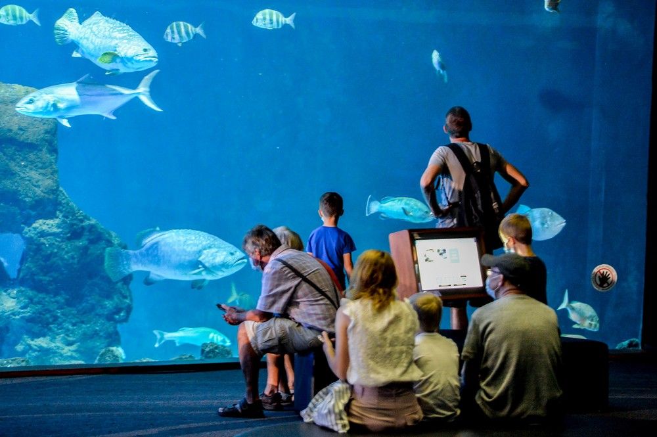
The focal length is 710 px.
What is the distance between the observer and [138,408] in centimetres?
425

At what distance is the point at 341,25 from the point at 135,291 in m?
14.9

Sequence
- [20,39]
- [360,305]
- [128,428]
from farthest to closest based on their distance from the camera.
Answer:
[20,39] > [128,428] > [360,305]

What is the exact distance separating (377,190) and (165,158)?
13069 mm

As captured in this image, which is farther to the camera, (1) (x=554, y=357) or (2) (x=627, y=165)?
(2) (x=627, y=165)

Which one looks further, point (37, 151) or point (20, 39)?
point (20, 39)

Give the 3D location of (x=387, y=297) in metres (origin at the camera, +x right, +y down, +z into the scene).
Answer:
(0.25, 0.33, 2.95)

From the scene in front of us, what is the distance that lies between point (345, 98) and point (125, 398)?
85.1 feet

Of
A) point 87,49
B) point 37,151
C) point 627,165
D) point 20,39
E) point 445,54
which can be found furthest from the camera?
point 20,39

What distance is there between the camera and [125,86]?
2531 cm

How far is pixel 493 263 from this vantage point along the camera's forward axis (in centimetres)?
329

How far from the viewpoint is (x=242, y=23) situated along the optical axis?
3155 cm

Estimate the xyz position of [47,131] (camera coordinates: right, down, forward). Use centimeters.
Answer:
(-524, -163, 1316)

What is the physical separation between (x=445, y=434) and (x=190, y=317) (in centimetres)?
2450

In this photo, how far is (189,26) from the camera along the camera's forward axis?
10703mm

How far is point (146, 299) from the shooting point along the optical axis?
31.4m

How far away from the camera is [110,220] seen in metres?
35.8

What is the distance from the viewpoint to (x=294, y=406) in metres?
4.11

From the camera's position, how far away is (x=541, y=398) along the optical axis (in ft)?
10.4

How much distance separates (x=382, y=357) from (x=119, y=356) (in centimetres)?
939

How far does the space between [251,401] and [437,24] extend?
87.4ft

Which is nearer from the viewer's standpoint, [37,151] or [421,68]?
[37,151]

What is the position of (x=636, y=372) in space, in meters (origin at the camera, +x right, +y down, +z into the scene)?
(2.61, 1.30, 5.96)
